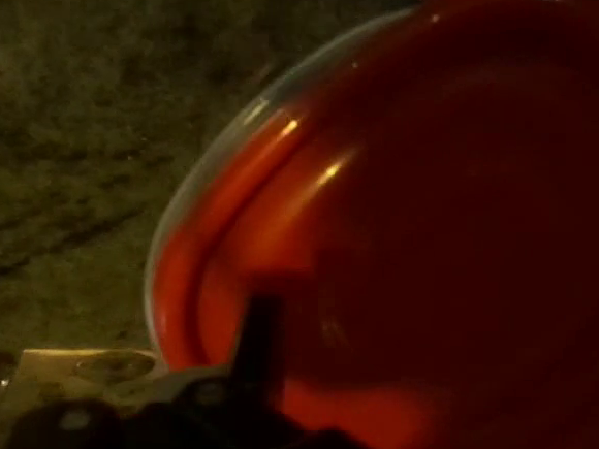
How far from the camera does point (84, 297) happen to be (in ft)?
0.996

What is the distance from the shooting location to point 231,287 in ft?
0.554

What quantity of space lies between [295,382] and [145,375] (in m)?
0.160

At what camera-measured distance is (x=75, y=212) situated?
0.949 feet

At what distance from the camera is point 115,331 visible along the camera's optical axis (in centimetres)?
31.1

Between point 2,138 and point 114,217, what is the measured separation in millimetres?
47

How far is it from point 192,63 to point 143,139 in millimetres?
34

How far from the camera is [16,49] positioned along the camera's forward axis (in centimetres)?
26.4

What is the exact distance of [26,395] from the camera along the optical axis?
0.319 meters

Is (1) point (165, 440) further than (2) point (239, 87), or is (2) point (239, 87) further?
(2) point (239, 87)

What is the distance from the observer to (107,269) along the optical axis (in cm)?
30.0

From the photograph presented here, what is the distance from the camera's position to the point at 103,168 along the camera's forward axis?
0.930 ft

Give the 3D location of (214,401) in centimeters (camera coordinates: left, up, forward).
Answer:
(1.3, -2.7, 11.4)

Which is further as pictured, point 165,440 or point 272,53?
point 272,53

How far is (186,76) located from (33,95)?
53mm

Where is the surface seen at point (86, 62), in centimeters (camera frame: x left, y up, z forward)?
(7.3, 5.6, 26.8)

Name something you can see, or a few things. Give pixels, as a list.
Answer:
- lid [500, 179]
